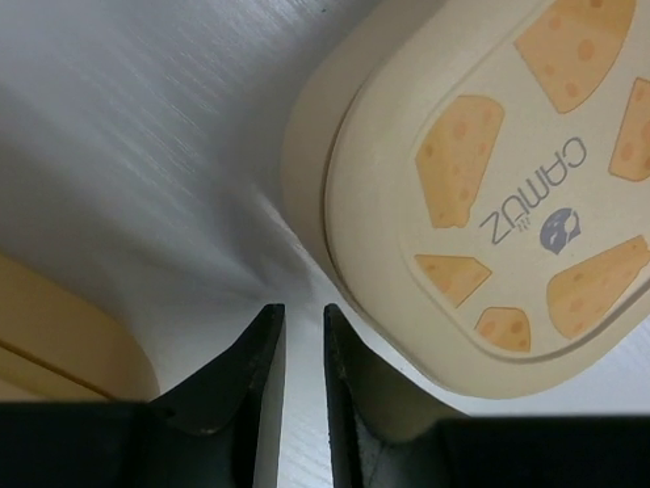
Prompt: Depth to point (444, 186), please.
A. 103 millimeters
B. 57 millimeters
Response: A. 103 millimeters

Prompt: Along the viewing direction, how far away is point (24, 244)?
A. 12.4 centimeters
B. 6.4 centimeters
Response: A. 12.4 centimeters

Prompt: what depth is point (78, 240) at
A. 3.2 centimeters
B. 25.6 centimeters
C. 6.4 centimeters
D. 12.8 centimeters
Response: D. 12.8 centimeters

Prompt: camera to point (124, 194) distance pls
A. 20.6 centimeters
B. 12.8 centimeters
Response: B. 12.8 centimeters

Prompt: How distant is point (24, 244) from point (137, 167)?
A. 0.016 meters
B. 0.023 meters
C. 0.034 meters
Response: C. 0.034 meters

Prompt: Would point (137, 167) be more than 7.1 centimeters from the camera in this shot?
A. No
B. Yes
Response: B. Yes

